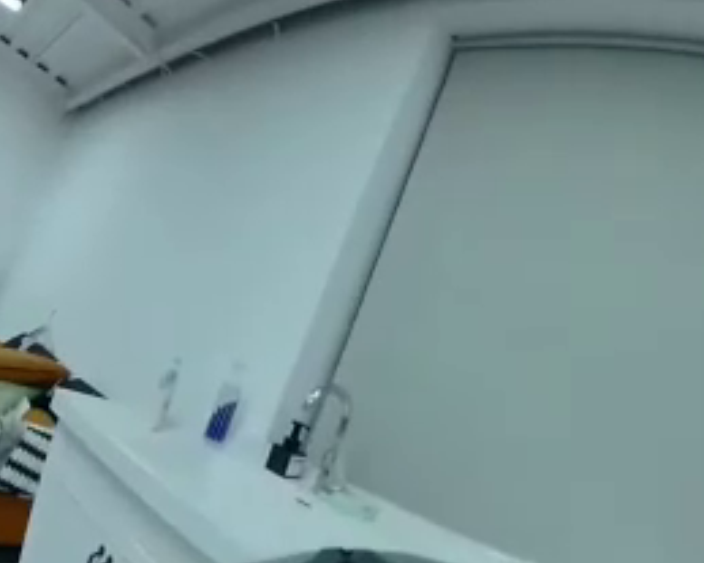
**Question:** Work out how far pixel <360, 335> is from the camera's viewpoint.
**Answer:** 128.4 centimeters

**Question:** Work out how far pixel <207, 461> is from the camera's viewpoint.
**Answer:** 80.4 centimeters

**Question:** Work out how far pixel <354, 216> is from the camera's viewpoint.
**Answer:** 129.2 centimeters

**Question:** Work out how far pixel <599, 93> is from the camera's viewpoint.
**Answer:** 126.7 centimeters

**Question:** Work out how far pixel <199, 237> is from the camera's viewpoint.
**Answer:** 164.9 centimeters

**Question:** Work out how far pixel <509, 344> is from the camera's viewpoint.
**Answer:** 106.0 centimeters

